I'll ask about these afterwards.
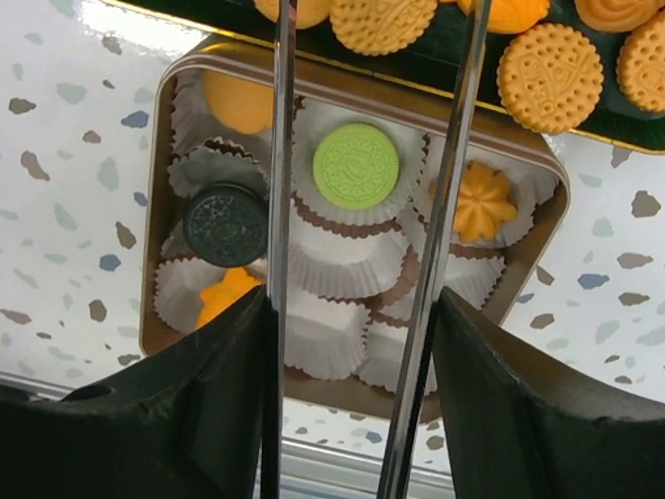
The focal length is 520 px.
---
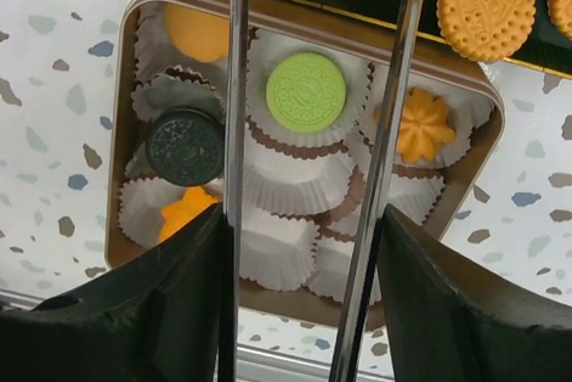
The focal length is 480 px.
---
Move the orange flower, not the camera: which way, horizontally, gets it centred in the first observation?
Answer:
Left
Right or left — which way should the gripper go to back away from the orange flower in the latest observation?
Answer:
Left
